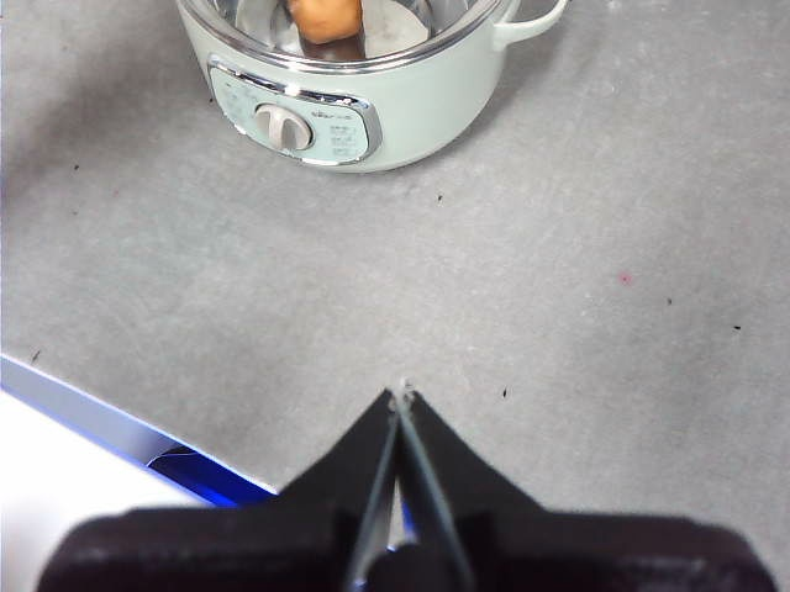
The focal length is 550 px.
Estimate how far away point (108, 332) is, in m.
0.421
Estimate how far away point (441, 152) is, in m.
0.470
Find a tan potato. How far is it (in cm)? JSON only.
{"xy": [327, 19], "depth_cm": 40.3}
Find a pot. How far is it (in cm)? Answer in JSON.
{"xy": [407, 123], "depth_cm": 38.4}
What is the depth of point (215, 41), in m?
0.345
